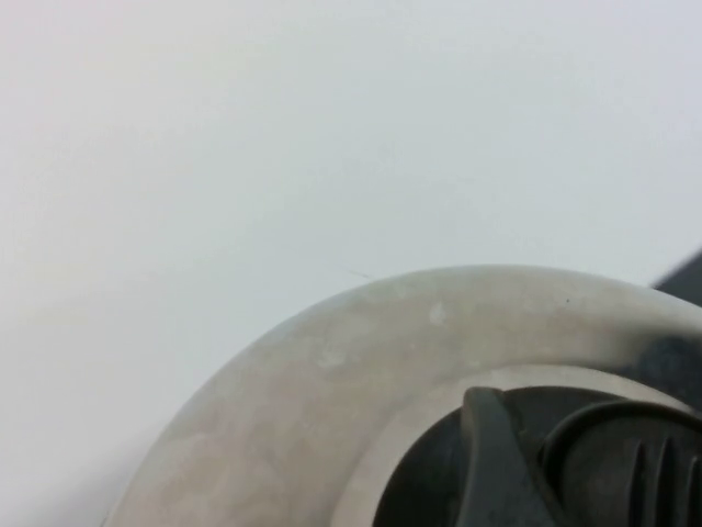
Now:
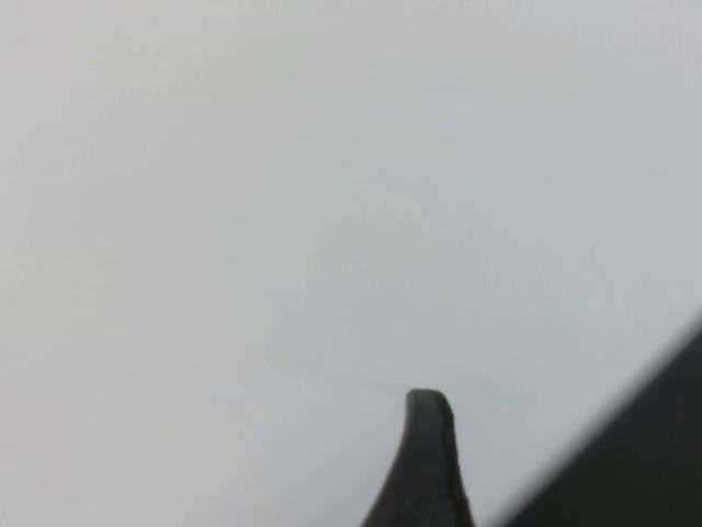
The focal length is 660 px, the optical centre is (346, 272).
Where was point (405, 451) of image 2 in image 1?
on the gripper
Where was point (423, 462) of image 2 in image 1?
on the gripper
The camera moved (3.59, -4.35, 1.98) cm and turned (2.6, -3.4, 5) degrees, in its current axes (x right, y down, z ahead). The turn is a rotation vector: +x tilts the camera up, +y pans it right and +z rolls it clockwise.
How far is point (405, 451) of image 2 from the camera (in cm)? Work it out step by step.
Same point in image 1: it moves with the camera, so can't triangulate
Estimated depth ≈ 8.8 cm
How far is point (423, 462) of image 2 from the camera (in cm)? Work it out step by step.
Same point in image 1: it moves with the camera, so can't triangulate
Estimated depth ≈ 8.5 cm
